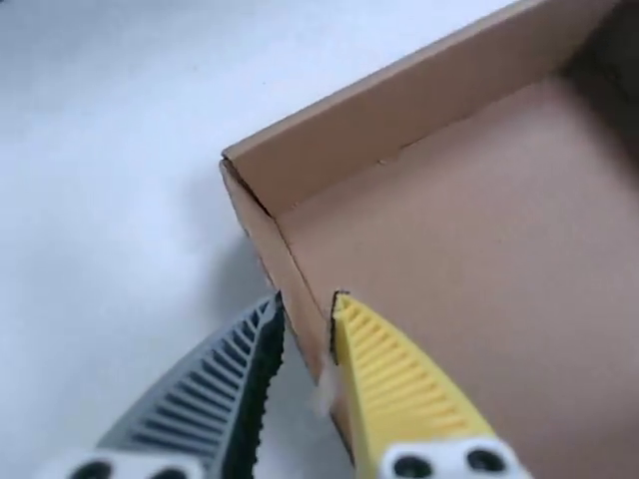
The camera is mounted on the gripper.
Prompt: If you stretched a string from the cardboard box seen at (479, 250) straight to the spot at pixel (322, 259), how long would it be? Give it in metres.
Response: 0.063m

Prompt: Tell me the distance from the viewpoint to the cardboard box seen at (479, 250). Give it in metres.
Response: 0.180m

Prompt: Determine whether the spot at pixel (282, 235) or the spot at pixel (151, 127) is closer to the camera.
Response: The spot at pixel (282, 235)

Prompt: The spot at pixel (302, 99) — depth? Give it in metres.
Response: 0.203m

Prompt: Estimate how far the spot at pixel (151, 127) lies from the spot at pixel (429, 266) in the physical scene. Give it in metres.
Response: 0.145m

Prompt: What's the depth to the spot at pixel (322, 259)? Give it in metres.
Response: 0.178m

